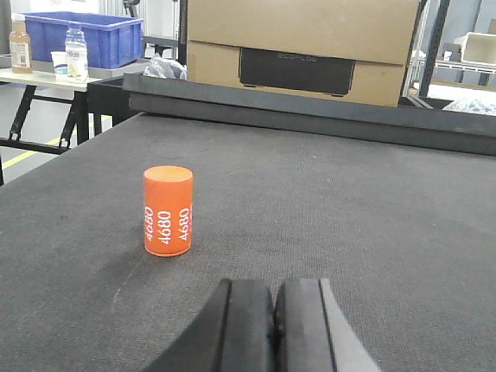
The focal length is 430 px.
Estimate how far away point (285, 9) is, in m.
0.844
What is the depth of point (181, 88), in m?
0.894
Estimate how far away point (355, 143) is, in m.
0.878
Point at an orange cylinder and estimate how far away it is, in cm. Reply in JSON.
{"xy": [168, 182], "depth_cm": 38.4}
